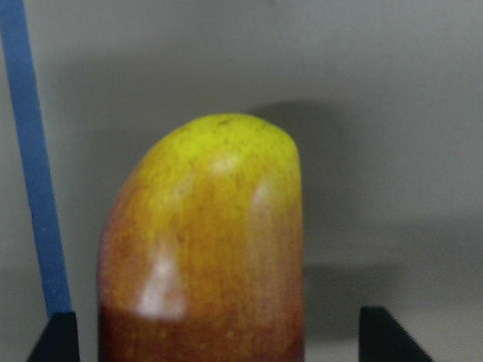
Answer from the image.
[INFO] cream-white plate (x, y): Not found
